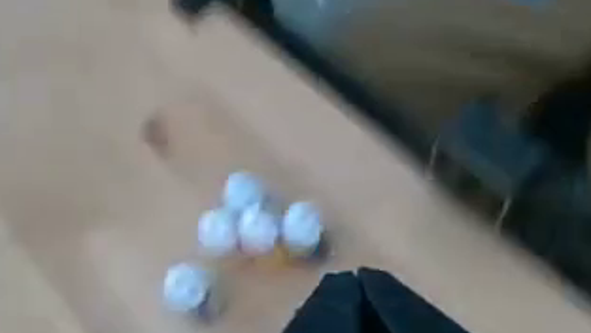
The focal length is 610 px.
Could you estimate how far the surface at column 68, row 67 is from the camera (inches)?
About 16 in
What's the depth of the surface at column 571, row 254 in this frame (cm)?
About 29 cm
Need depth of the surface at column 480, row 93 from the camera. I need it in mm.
About 600 mm
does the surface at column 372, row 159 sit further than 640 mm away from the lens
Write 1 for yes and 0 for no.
0
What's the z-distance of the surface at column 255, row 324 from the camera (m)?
About 0.30 m
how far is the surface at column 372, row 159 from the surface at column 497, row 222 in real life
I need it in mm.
About 72 mm
